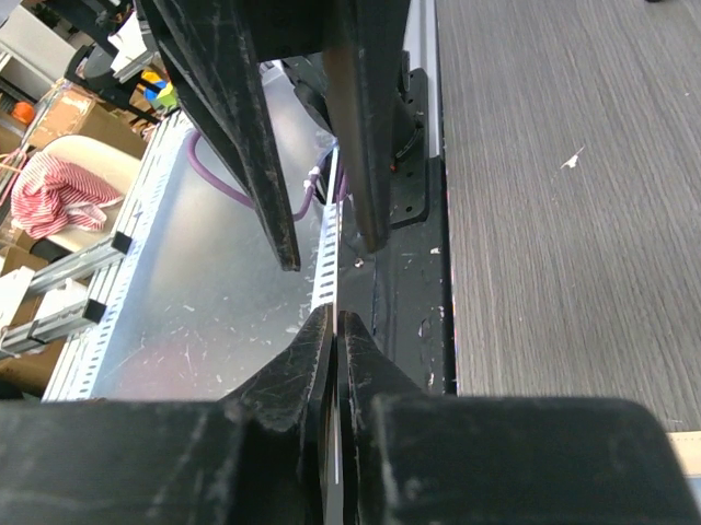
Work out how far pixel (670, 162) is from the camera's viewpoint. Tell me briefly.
It's roughly 31.0 centimetres from the lens.
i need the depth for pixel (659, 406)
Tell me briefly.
The camera is 24.8 centimetres from pixel (659, 406).
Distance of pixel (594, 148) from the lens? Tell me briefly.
Its depth is about 34.7 centimetres.
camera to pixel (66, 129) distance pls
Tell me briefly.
Roughly 296.6 centimetres from the viewpoint.
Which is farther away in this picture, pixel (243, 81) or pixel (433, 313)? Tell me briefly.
Probably pixel (433, 313).
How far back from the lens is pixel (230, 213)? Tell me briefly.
Approximately 59.5 centimetres.
